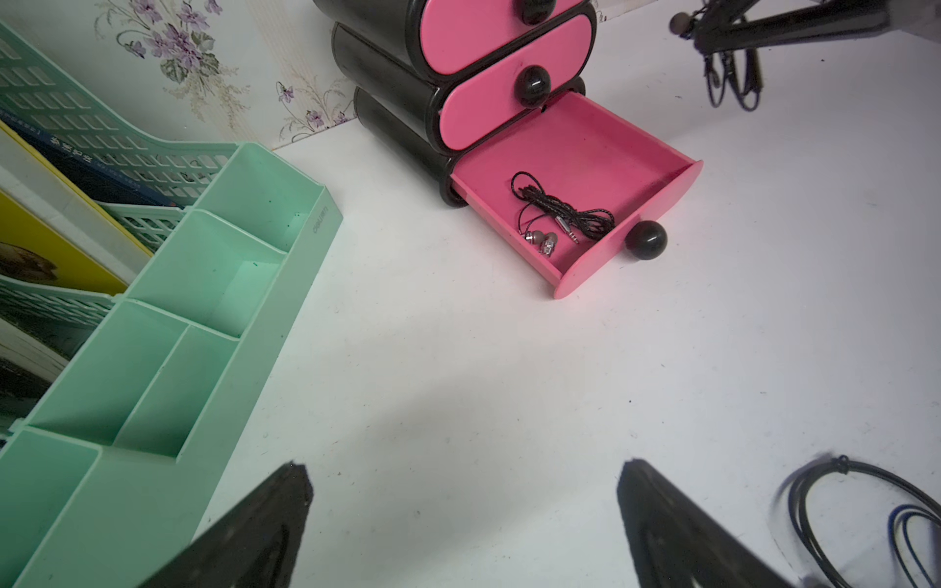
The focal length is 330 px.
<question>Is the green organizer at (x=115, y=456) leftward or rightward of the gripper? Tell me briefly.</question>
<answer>Horizontally, the green organizer at (x=115, y=456) is offset from the gripper to the left.</answer>
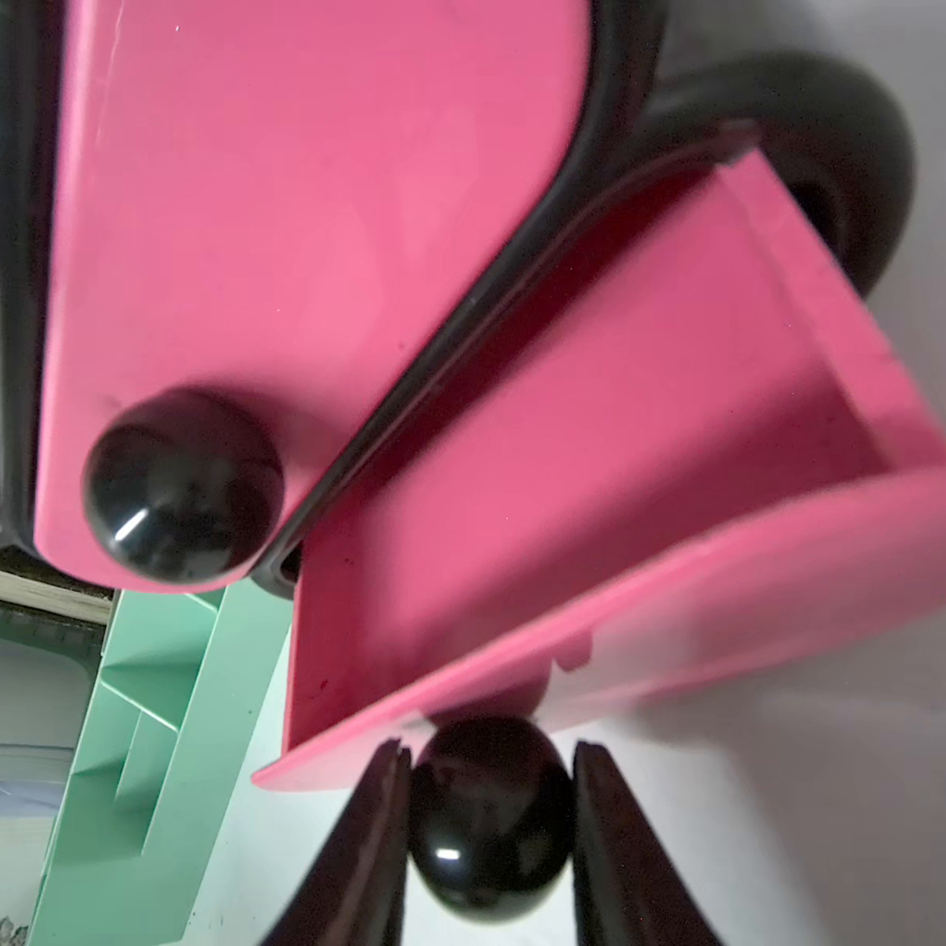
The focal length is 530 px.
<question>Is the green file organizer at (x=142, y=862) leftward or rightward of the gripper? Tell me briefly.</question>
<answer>Horizontally, the green file organizer at (x=142, y=862) is offset from the gripper to the left.</answer>
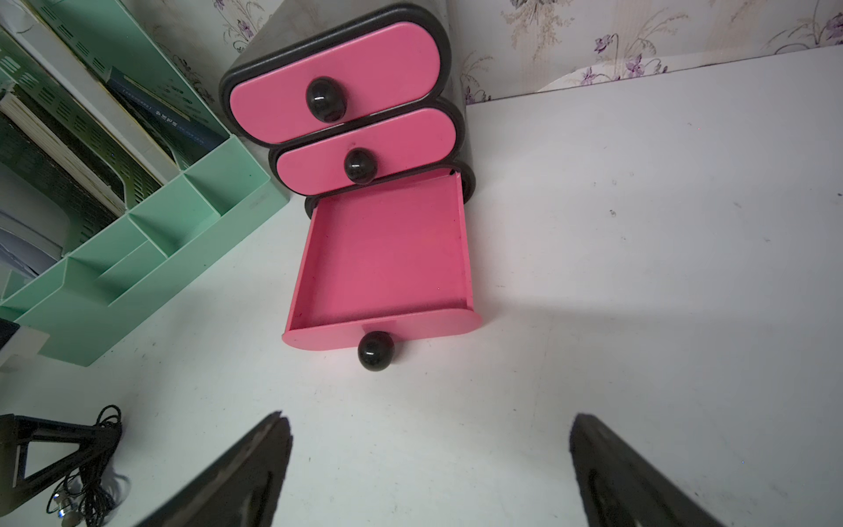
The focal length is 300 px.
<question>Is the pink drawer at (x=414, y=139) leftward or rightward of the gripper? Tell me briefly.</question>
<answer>Horizontally, the pink drawer at (x=414, y=139) is offset from the gripper to the left.</answer>
